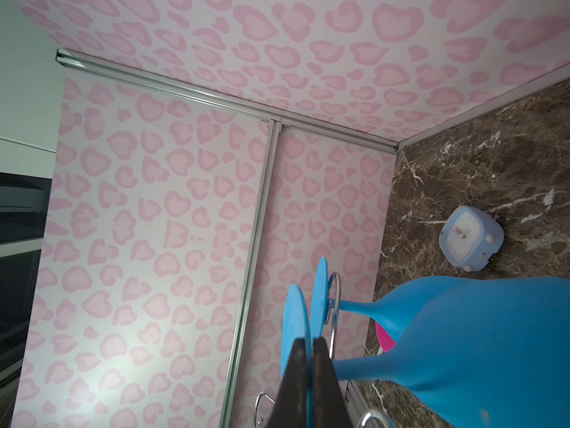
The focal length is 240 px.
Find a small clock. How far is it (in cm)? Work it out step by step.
Location: (471, 235)
Edge pixels: (445, 223), (492, 254)
Size in pixels = √((492 - 445)² + (254 - 223)²) = 56 px
True size ≈ 9.2 cm
Distance from the camera = focal length · true size / size in pixels = 240 · 9.2 / 56 = 39.4 cm
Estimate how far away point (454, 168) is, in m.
0.511
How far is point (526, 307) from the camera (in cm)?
11.7
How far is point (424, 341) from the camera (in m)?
0.119
